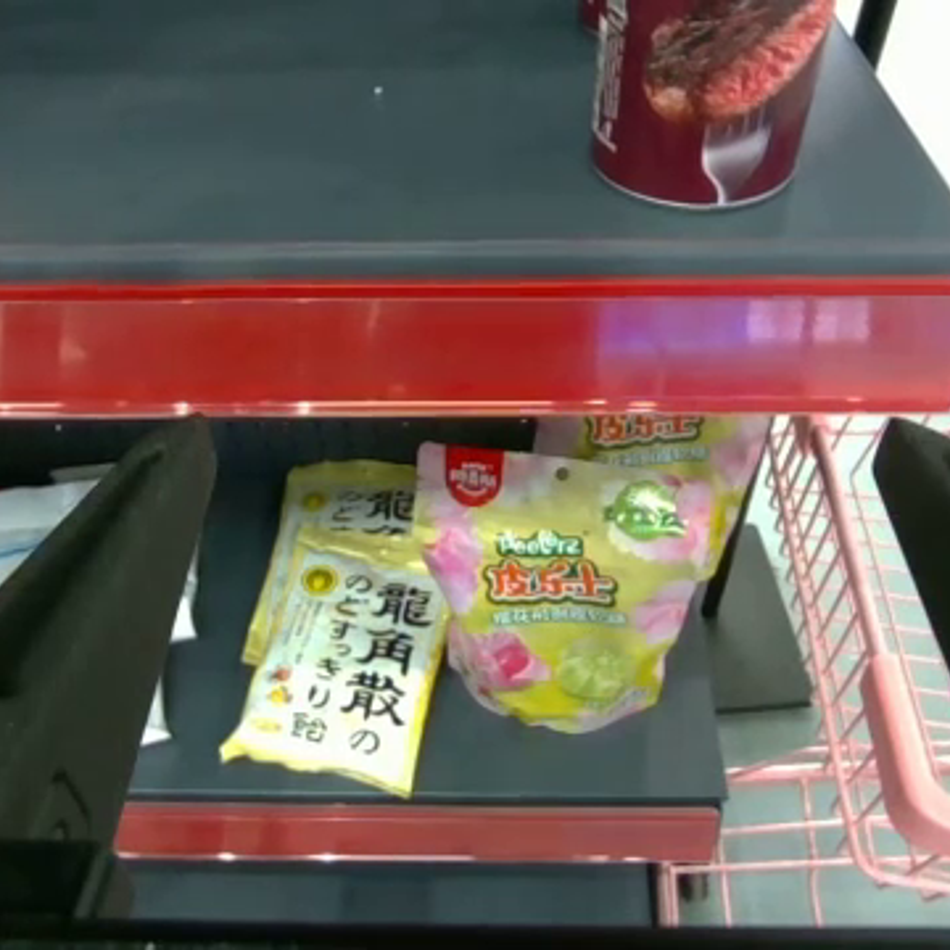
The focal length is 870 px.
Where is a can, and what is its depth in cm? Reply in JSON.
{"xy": [708, 62], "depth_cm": 23.0}
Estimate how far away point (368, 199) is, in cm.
26.7
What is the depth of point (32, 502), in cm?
65.4
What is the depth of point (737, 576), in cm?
120.0
